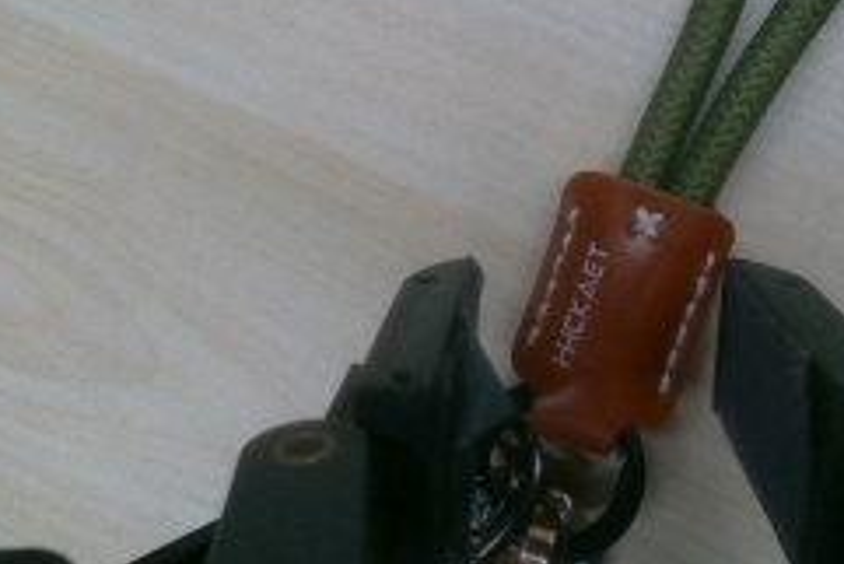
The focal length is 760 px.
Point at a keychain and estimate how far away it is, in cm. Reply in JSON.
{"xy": [621, 296], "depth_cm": 10.7}
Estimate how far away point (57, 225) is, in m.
0.135
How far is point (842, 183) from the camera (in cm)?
11.4
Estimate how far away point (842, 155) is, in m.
0.113
